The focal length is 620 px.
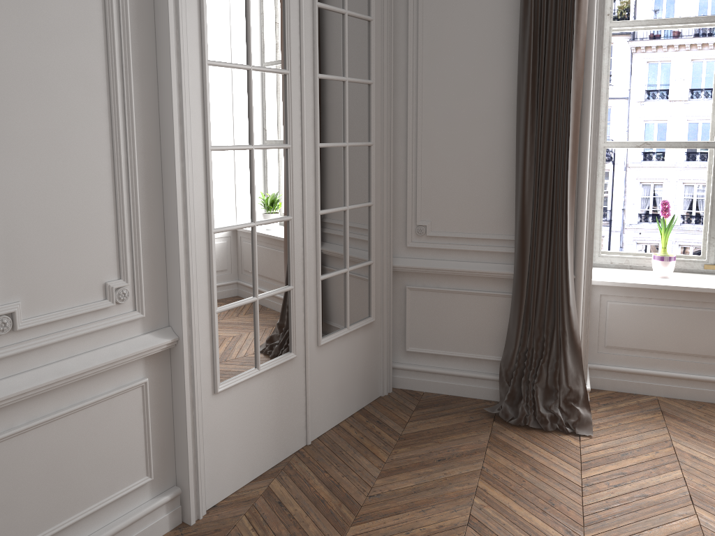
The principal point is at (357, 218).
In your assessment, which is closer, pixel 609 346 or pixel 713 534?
pixel 713 534

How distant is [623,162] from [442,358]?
12.7ft

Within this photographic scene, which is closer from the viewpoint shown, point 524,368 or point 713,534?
point 713,534

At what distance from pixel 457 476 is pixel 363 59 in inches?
83.7

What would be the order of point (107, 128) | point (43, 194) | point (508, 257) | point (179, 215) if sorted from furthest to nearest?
point (508, 257)
point (179, 215)
point (107, 128)
point (43, 194)

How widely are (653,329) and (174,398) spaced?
2754 mm

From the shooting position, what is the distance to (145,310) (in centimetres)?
232

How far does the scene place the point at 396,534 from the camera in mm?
2420

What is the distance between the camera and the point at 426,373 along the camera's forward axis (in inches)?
147

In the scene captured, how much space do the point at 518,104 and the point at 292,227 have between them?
4.67 ft

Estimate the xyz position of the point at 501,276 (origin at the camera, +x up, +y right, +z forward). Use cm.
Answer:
(-33, 82, 352)

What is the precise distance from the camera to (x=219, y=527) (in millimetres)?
2470

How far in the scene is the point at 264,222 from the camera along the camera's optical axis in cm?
273

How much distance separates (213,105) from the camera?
245cm

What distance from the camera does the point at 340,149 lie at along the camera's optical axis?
10.4ft

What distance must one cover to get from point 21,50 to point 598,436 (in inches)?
122

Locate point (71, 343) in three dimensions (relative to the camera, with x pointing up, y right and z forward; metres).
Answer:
(-0.42, -0.96, 2.08)

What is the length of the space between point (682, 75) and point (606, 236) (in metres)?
1.80

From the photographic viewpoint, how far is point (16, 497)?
6.40 feet

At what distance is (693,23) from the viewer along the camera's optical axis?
3.65 meters

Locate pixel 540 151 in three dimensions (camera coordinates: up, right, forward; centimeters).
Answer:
(36, 99, 332)

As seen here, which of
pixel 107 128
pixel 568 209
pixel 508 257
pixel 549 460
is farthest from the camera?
pixel 508 257

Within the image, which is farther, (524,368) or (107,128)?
(524,368)
